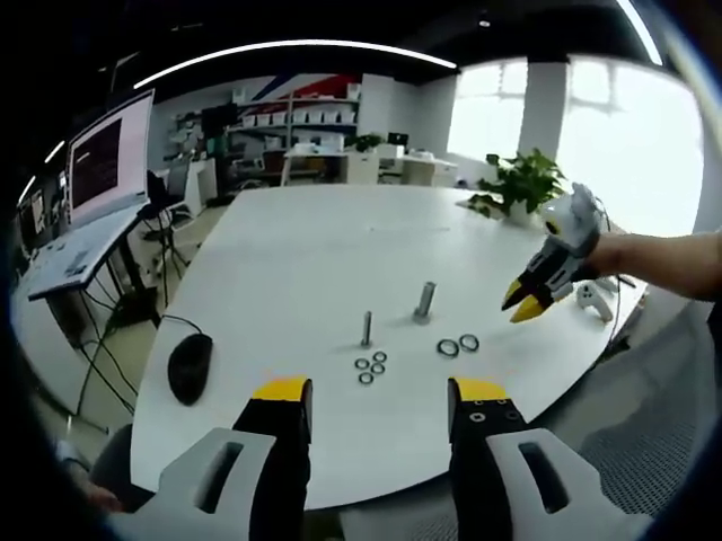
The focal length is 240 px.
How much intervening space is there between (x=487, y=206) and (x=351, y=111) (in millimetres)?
4904

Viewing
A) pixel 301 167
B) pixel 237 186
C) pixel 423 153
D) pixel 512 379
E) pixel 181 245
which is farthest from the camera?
pixel 301 167

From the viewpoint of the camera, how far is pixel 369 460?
0.19 m

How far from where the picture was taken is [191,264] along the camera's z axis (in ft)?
1.48

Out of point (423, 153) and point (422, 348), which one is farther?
point (423, 153)

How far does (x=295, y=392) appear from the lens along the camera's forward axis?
3.48 inches

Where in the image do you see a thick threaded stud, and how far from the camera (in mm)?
(424, 302), 374 mm

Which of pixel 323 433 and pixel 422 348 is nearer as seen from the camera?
pixel 323 433

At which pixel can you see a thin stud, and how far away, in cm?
[367, 328], 31.6 cm

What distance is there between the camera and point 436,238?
2.198ft

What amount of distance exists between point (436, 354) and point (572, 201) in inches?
11.08

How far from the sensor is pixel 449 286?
47.1 cm

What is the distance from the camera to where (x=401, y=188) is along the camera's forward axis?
1.18 meters

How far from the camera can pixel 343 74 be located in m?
3.99

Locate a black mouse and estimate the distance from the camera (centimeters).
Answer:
[188,366], 22.2 centimeters

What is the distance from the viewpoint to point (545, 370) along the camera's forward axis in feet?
0.96

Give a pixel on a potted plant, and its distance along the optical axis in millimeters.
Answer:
(519, 180), 812 millimeters

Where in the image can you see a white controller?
[592,298]

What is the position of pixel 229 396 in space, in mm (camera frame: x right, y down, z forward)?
(-183, 152, 229)

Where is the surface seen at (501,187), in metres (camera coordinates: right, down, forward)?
(0.532, -0.368, 0.862)

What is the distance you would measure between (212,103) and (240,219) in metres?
5.54

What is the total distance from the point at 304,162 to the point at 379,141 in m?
2.00
